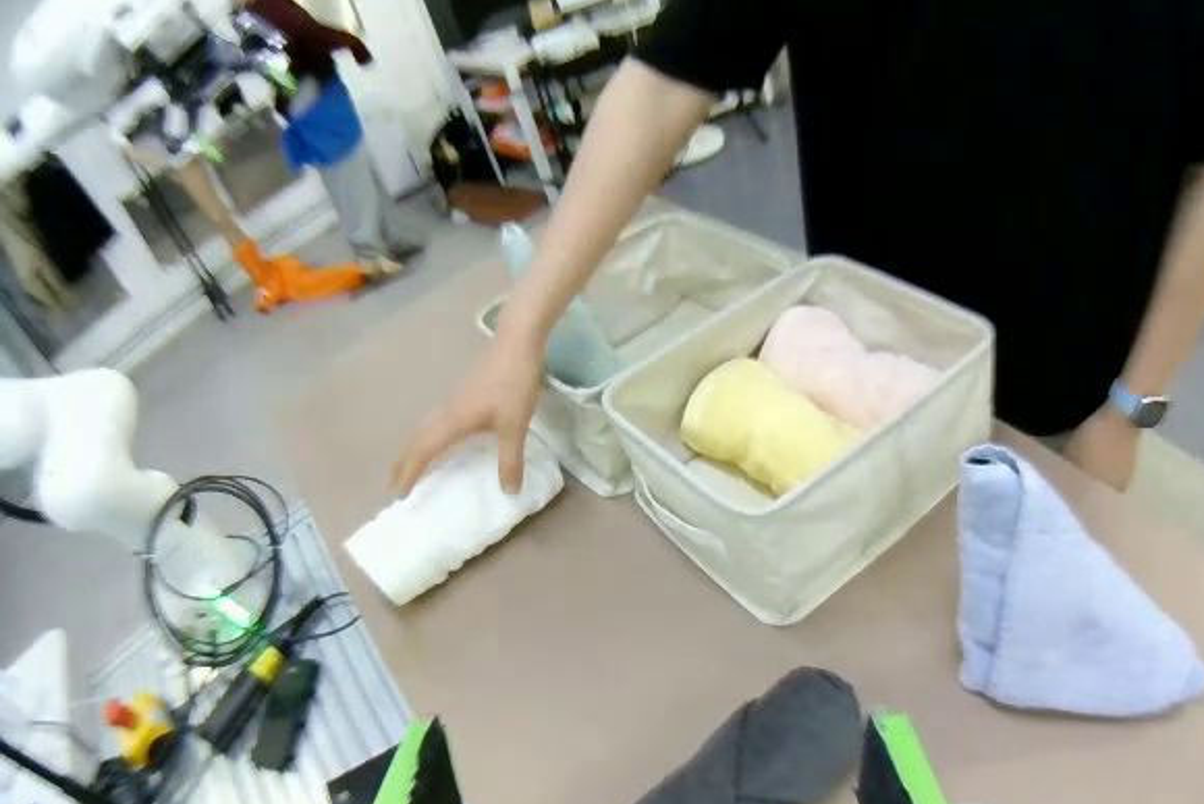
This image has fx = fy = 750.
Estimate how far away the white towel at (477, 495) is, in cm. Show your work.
Real size ≈ 20.8 cm
Opposite edges: (369, 577), (543, 446)
Size in pixels = sqrt((543 - 369)^2 + (577 - 446)^2) = 218 px
Depth = focal length * real size / size in pixels = 750 * 20.8 / 218 = 71.6 cm
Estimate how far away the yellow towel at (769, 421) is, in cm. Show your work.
Real size ≈ 8.2 cm
Opposite edges: (738, 466), (792, 390)
Size in pixels = sqrt((792 - 738)^2 + (466 - 390)^2) = 93 px
Depth = focal length * real size / size in pixels = 750 * 8.2 / 93 = 66.1 cm
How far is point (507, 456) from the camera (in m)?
0.631
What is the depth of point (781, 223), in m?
2.711
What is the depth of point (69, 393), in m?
0.683
